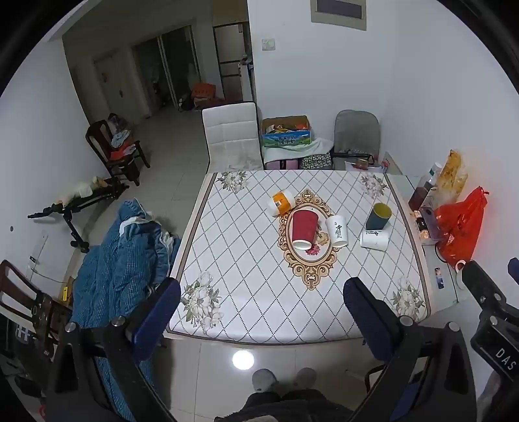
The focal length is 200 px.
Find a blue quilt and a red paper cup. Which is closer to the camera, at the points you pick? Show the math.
Blue quilt: at (117, 271), depth: about 88.4 cm
Red paper cup: at (305, 218), depth: about 63.0 cm
Comparison: 63.0 < 88.4
Closer: red paper cup
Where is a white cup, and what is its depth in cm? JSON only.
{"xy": [336, 223], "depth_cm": 62.3}
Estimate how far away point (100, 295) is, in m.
0.86
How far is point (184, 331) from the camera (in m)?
0.50
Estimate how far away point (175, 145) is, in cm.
272.6
